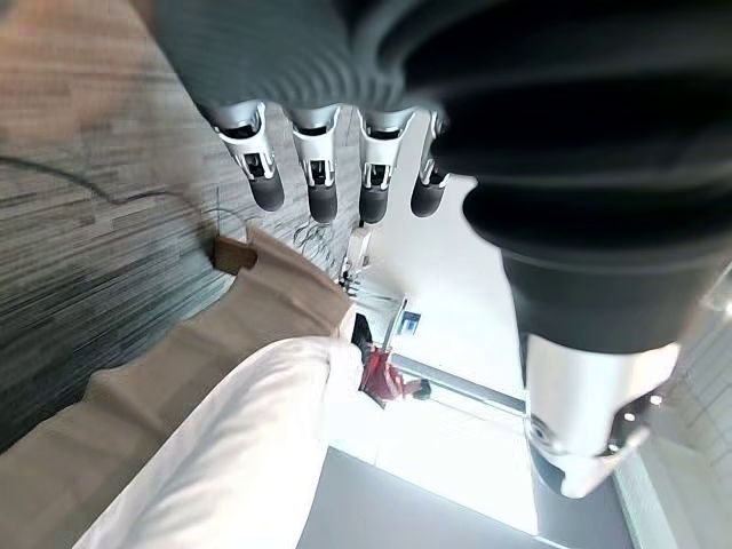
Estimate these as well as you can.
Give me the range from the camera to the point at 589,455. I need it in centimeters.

The camera is 14.4 centimeters from the point at 589,455.

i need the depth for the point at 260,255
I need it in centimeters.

About 109.2 centimeters.

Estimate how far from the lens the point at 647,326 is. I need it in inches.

Somewhere near 3.4 inches.

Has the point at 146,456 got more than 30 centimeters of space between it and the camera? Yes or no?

Yes.

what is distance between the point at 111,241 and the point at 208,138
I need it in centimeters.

Looks like 39.6 centimeters.

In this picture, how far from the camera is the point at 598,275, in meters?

I'd estimate 0.077 meters.

